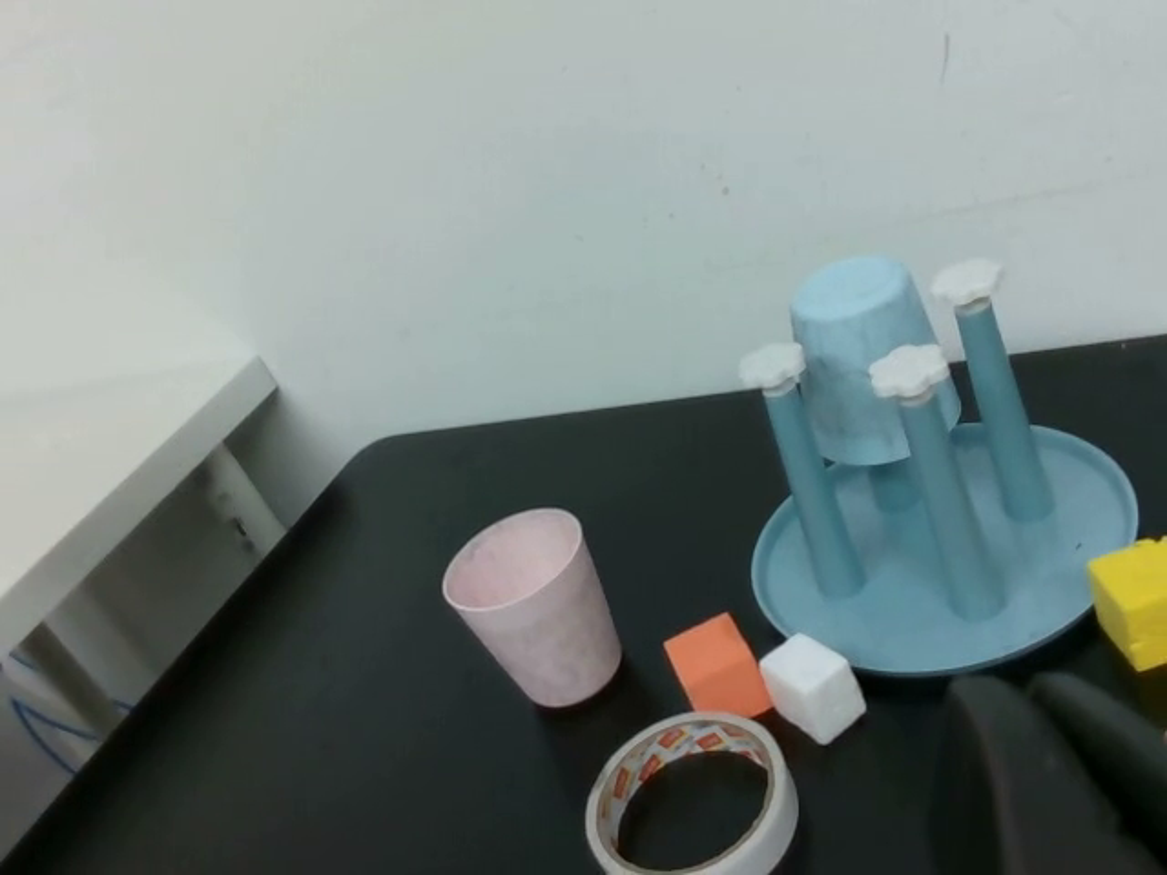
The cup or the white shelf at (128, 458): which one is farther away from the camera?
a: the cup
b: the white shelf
b
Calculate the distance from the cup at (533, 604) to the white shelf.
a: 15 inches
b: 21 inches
b
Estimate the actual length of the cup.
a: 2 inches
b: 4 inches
b
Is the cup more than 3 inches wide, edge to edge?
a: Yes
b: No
b
